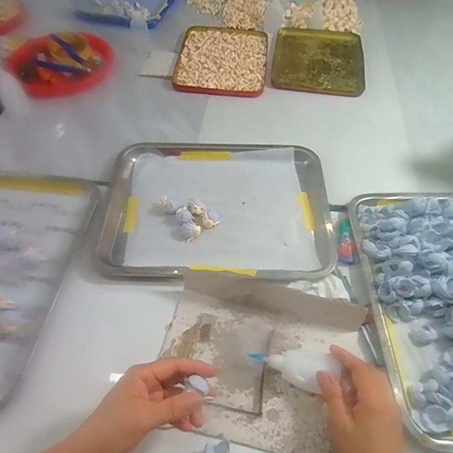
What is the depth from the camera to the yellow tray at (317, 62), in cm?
80.7
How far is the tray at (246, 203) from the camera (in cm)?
56.1
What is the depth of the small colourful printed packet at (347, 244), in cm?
52.5
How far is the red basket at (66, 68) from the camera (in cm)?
77.3
